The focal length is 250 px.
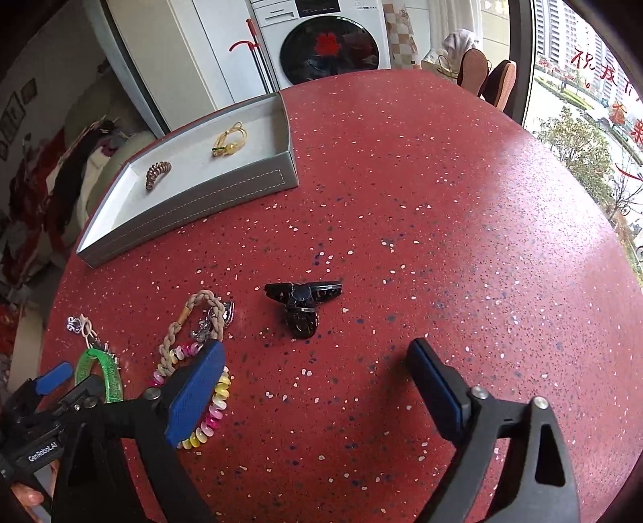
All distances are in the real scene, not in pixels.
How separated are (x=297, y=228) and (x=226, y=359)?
0.336 ft

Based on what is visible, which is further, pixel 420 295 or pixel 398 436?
pixel 420 295

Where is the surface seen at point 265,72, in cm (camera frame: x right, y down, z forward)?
(-21.7, -88.7, 79.9)

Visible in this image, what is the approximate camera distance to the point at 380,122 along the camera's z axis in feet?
0.793

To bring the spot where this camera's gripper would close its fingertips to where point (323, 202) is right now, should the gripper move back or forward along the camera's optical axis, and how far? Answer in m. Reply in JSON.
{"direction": "forward", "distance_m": 0.056}

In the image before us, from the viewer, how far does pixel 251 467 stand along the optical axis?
0.100 metres

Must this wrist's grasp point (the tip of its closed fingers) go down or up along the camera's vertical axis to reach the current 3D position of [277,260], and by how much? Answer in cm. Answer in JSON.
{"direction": "up", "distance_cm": 4.6}

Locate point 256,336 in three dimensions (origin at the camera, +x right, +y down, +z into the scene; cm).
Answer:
(-3.4, 3.6, 14.1)

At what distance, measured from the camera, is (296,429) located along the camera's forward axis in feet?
0.357

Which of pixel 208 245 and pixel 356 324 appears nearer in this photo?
pixel 356 324

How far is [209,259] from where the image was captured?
18.1cm

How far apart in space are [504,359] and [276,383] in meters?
0.128

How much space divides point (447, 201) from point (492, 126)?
0.187 metres

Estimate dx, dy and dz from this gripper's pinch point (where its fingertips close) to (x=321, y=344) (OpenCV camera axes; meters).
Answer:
(0.003, 0.001, 0.002)

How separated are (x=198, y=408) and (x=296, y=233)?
13.0 centimetres

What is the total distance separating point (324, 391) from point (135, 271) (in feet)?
0.690

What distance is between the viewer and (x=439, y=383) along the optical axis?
7.7 centimetres

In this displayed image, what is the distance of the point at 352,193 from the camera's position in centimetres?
18.5

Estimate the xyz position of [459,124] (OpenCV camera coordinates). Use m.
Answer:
(0.173, -0.179, 0.219)

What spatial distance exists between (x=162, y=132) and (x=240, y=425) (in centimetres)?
129.4

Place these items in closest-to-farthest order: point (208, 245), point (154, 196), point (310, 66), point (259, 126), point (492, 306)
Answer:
point (492, 306) → point (208, 245) → point (154, 196) → point (259, 126) → point (310, 66)

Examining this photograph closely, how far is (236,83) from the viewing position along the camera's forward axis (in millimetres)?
980

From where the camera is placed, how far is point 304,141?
0.246 meters

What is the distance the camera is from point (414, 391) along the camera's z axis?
10.7cm

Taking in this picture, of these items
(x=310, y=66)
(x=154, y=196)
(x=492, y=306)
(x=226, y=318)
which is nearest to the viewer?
(x=492, y=306)

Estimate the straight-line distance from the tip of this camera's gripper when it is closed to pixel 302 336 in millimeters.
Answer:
9
